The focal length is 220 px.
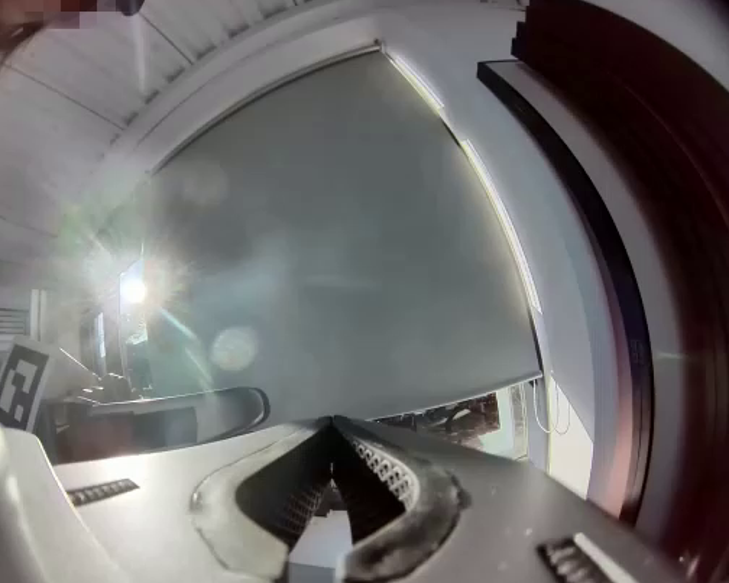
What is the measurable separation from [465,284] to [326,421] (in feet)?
2.458

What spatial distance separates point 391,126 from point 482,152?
1.369 feet

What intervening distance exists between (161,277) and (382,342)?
131.4cm

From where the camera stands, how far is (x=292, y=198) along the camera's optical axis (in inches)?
34.93

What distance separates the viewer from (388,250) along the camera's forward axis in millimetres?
796

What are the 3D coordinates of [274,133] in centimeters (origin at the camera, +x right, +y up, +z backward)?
(-44.6, 83.8, -95.6)

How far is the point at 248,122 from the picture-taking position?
3.298 ft

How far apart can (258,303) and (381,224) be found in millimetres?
593

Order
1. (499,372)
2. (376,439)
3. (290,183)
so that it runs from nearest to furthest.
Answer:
(376,439)
(499,372)
(290,183)

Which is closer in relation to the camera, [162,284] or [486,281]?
[486,281]

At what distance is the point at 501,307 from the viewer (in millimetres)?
710

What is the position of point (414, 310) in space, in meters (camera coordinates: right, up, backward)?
(0.173, -0.064, -0.754)

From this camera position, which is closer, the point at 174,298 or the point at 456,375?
the point at 456,375

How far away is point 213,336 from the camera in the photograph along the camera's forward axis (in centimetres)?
87.0

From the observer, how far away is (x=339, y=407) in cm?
73.9

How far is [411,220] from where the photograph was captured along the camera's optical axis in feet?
2.616

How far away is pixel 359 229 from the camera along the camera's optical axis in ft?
2.703

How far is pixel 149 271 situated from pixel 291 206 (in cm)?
107.4

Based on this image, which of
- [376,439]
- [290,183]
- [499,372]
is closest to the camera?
[376,439]

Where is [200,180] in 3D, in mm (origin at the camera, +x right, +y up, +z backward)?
(-944, 684, -1011)

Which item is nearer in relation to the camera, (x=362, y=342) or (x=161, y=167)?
(x=362, y=342)

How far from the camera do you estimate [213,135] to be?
104.6 cm

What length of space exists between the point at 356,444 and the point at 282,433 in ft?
0.104
